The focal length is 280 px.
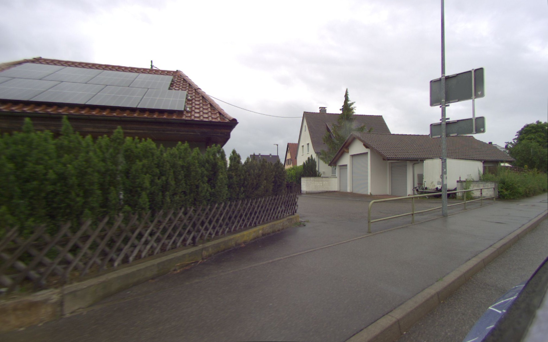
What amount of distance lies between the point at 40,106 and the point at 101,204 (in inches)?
169

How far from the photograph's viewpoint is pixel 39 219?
2.94m

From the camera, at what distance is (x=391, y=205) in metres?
13.5

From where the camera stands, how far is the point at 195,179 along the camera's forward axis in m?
4.94

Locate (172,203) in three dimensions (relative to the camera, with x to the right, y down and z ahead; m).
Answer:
(-1.52, 0.53, 4.38)

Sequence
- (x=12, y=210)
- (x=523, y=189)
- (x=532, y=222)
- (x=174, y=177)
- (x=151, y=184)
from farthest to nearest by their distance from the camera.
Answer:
(x=523, y=189)
(x=532, y=222)
(x=174, y=177)
(x=151, y=184)
(x=12, y=210)

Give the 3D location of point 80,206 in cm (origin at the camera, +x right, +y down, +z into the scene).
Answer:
(-214, 42, 319)

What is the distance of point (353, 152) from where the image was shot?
2515cm

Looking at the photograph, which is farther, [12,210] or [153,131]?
[153,131]

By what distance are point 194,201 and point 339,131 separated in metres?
28.3

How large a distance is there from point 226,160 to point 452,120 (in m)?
7.87

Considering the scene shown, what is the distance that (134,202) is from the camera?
3.86m

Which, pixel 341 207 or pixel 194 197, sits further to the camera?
pixel 341 207

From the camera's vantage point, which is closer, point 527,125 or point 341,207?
point 341,207

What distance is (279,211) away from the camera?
7.09 metres

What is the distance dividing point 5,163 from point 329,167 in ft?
109

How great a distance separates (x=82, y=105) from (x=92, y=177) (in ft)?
13.2

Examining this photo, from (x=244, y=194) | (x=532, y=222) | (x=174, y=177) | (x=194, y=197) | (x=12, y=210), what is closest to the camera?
(x=12, y=210)

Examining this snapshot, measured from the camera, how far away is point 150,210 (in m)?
4.18

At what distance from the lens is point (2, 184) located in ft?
8.80

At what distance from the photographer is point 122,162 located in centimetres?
386

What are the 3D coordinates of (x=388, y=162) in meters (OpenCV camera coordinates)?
(9.32, -0.45, 22.35)

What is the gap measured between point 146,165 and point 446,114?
9.47 meters
